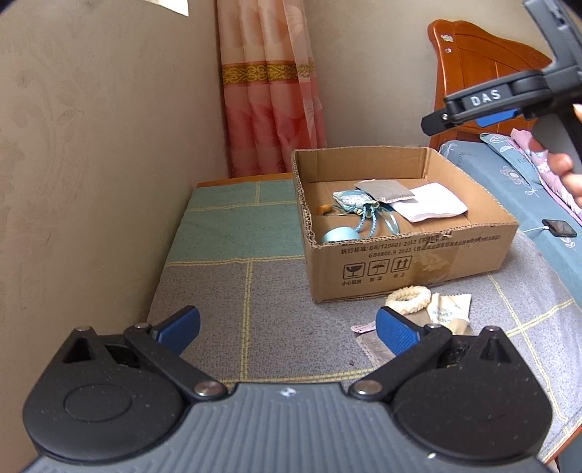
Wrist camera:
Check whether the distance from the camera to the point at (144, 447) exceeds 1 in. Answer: Yes.
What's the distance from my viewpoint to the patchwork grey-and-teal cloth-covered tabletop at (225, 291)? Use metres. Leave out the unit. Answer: 0.288
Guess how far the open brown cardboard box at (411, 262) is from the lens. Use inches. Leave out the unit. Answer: 9.5
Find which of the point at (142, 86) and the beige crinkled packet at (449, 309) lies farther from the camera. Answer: point at (142, 86)
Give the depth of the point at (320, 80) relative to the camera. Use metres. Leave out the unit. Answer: 1.046
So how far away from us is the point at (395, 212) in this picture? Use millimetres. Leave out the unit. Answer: 350
